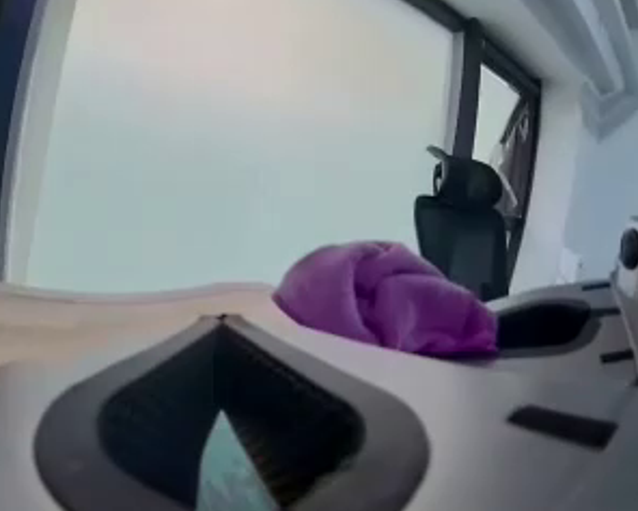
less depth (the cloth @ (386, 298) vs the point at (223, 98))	The cloth @ (386, 298).
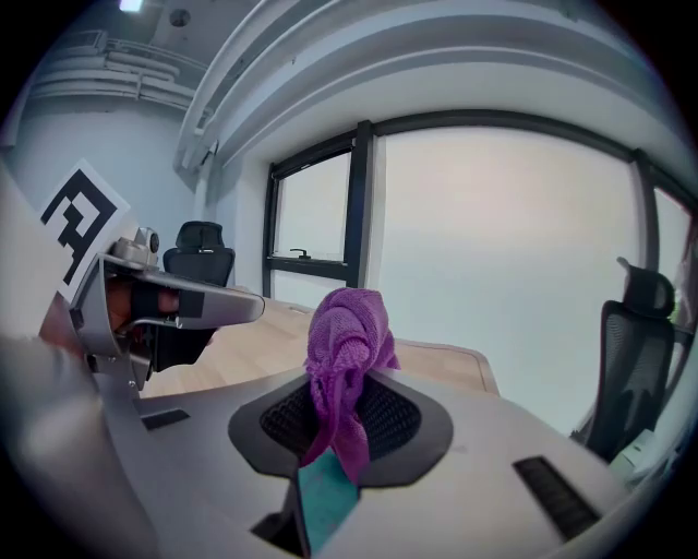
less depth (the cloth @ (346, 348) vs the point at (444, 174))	The cloth @ (346, 348).
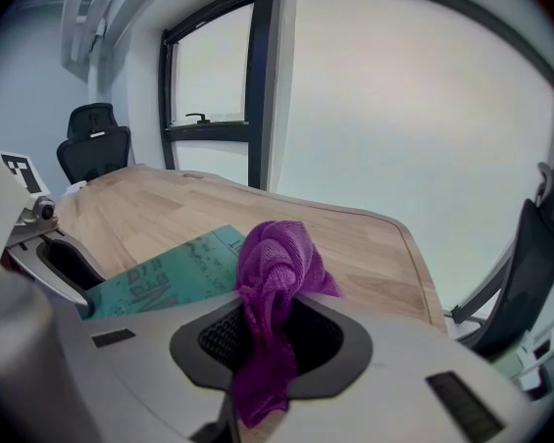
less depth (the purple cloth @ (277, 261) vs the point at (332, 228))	The purple cloth @ (277, 261).
